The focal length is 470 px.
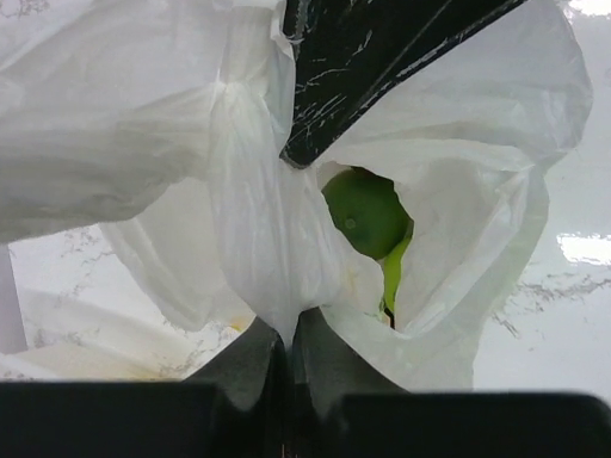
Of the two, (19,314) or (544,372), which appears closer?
(544,372)

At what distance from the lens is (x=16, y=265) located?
0.606 m

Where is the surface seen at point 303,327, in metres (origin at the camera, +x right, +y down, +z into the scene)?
(0.000, 0.023, 0.109)

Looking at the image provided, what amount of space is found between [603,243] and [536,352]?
0.331 ft

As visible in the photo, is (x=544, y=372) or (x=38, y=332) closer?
(x=544, y=372)

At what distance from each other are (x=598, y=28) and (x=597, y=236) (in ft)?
0.469

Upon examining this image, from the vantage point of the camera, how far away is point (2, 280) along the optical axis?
2.034ft

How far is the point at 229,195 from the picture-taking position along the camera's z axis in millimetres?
74

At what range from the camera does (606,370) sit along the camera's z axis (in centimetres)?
36.2

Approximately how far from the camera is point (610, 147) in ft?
1.069

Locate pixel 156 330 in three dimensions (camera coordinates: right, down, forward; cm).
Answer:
(-17.2, 11.8, 53.5)

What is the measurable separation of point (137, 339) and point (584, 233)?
1.549 ft

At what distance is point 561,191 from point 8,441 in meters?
0.378

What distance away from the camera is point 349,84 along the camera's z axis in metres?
0.107

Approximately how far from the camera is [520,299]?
373 millimetres

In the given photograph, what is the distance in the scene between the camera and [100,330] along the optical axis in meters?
0.573

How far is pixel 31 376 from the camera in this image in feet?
1.547

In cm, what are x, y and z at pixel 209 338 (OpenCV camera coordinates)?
(-10.5, 12.0, 50.8)

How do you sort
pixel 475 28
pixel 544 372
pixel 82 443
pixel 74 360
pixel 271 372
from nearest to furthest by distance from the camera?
1. pixel 82 443
2. pixel 271 372
3. pixel 475 28
4. pixel 544 372
5. pixel 74 360

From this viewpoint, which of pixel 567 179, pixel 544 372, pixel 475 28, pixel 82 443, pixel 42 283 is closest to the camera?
pixel 82 443

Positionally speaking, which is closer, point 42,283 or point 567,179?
point 567,179

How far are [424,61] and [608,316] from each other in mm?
332
